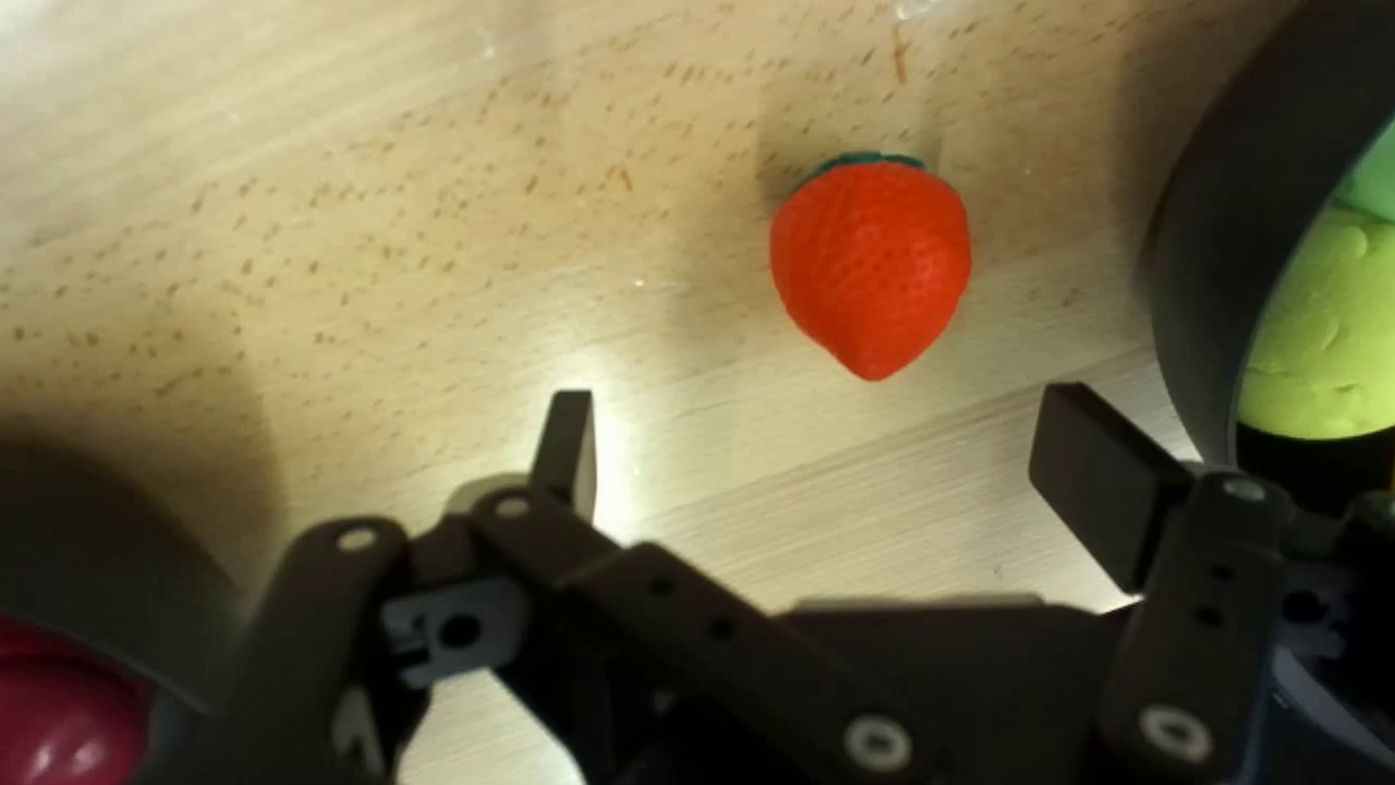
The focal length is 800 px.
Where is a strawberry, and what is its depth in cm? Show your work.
Location: (871, 261)
Opposite edges: (806, 335), (938, 176)
Apparent span = √((938 − 806)² + (335 − 176)²) = 207 px
Physical span ≈ 4.3 cm
Depth = focal length × physical span ÷ apparent span = 800 × 4.3 ÷ 207 = 16.6 cm
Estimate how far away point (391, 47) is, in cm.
16.6
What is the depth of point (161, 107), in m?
0.166
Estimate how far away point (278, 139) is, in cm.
17.2
